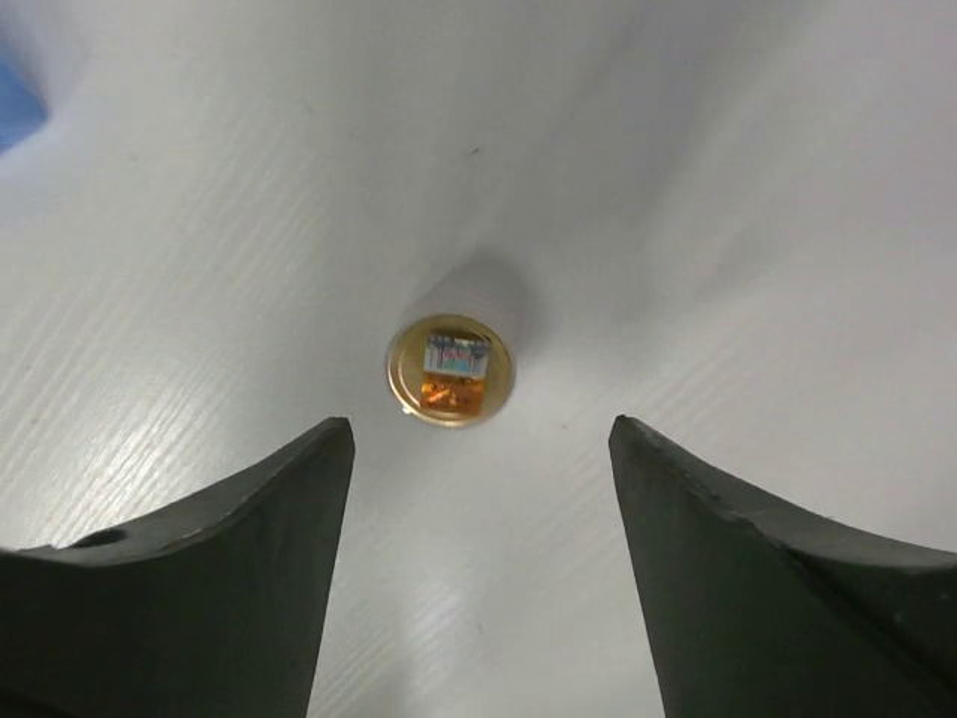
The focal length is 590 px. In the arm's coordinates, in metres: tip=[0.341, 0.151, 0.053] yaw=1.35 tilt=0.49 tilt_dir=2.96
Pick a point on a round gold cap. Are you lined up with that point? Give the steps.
Round gold cap: pixel (449, 370)
Where the gripper would land: (483, 387)
Offset right in the image ≈ -0.010 m
Offset up in the image ≈ 0.006 m
Image right, in the arm's axes = (cos(yaw), sin(yaw)) = (cos(1.35), sin(1.35)) = (0.219, 0.976)
Image up, in the arm's axes = (-sin(yaw), cos(yaw)) = (-0.976, 0.219)
Move = offset right · image right + offset up · image up = -0.010 · (0.219, 0.976) + 0.006 · (-0.976, 0.219) = (-0.008, -0.008) m
Goal = tip + move = (0.341, 0.151) + (-0.008, -0.008) = (0.333, 0.143) m
Distance to move = √((-0.008)² + (-0.008)²) = 0.011 m
Lined up (within 0.02 m)? 0.011 < 0.02, so yes
